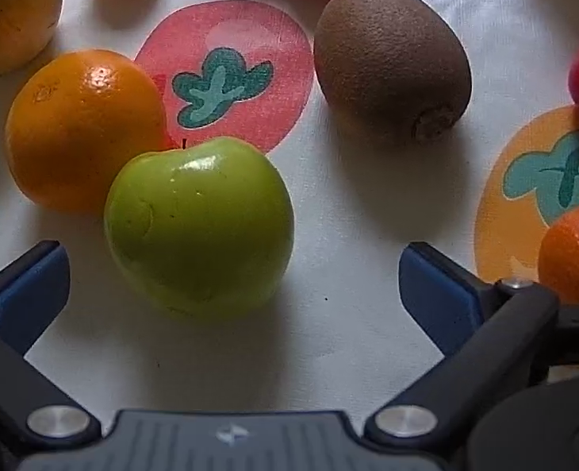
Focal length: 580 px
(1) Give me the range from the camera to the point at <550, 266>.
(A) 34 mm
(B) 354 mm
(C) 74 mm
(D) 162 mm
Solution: D
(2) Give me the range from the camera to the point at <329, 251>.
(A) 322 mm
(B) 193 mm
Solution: B
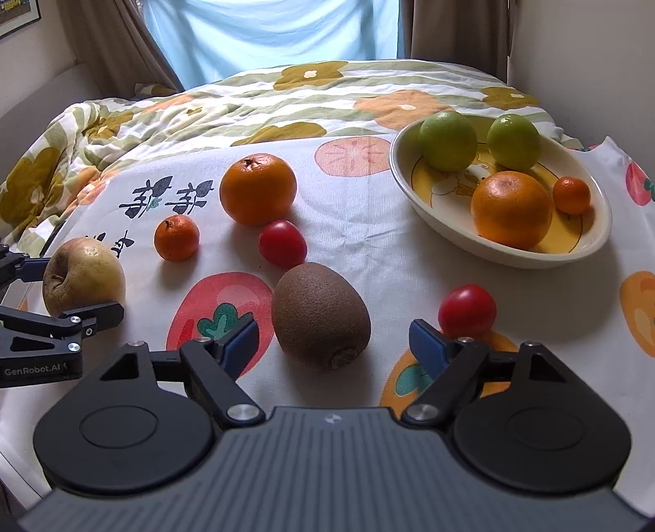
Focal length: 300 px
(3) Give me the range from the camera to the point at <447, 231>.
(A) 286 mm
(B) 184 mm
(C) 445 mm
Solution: B
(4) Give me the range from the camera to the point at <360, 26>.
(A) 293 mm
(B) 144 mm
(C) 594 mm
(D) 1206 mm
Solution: D
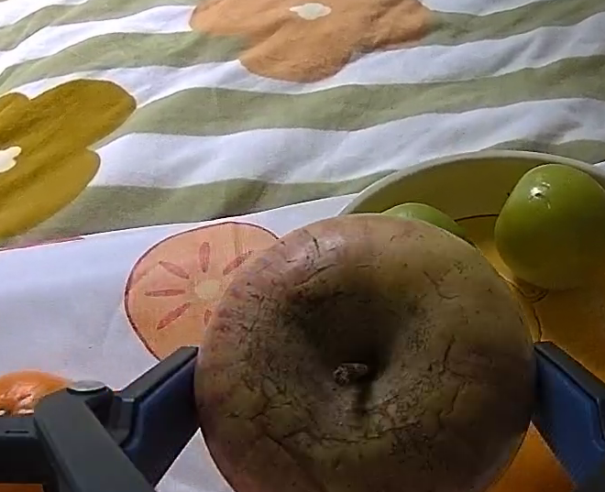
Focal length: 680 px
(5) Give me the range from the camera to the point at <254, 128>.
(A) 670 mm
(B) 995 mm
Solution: A
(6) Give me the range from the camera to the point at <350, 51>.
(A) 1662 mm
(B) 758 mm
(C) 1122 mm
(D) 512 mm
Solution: B
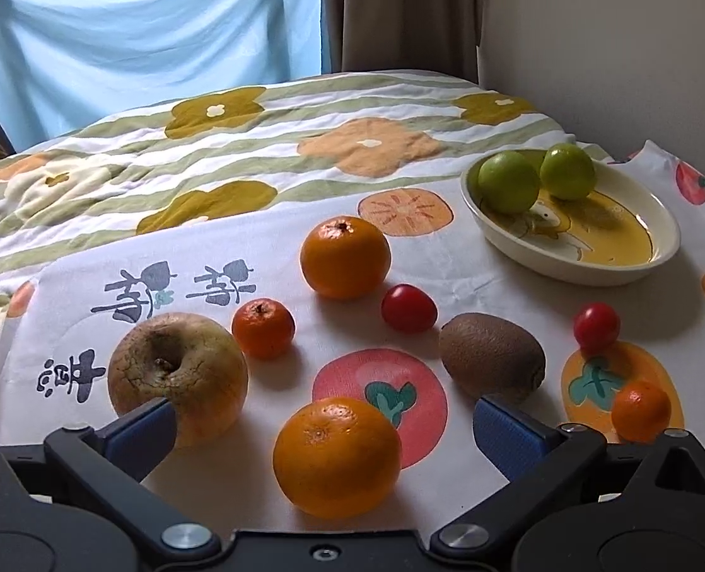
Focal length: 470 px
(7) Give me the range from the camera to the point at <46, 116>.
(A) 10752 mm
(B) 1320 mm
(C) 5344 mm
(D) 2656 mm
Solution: B
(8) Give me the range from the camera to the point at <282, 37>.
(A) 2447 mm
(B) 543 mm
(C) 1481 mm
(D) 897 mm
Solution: C
